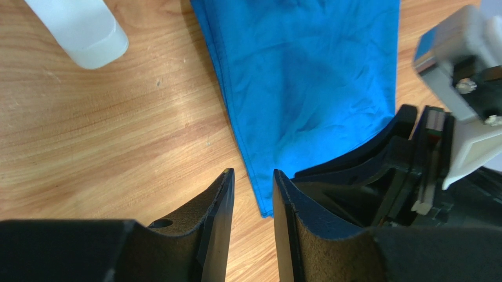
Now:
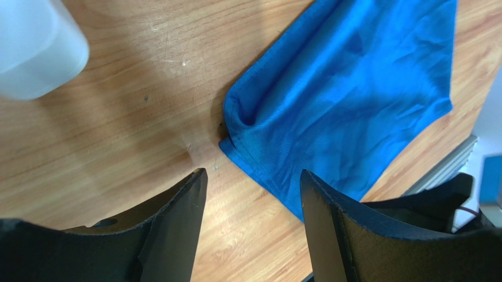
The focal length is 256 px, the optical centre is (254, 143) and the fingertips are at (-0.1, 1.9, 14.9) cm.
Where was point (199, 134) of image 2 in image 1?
[195, 115]
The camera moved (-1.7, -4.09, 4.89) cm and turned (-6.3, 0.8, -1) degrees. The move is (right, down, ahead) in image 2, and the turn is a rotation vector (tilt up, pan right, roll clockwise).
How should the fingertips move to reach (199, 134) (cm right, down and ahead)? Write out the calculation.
Same point in image 1: (195, 115)
Lens distortion: small
With the camera's turn undone = (195, 115) rotated by (6.3, -0.8, 1) degrees = (191, 85)
Disparity in y = 85 - 134 = -49 px
Pixels from centre = 85 - 143 = -58 px
Depth = (focal length × move down - pixels from centre × move ahead) / disparity = (256 × (-4.09) - (-58) × 4.89) / (-49) = (-1047.04 - (-283.62)) / (-49) = -763.42 / (-49) = 15.6 cm
Right of the camera = (x - centre x) × depth / focal length = (199 - 254) × 15.6 / 256 = -3.4 cm
Down from the camera = (y - centre y) × depth / focal length = (134 - 143) × 15.6 / 256 = -0.5 cm
From the fingertips = (right, down, depth) - fingertips = (-3.4, -0.5, 15.6) - (-0.1, 1.9, 14.9) = (-3.3, -2.4, 0.7) cm
Between the fingers? no
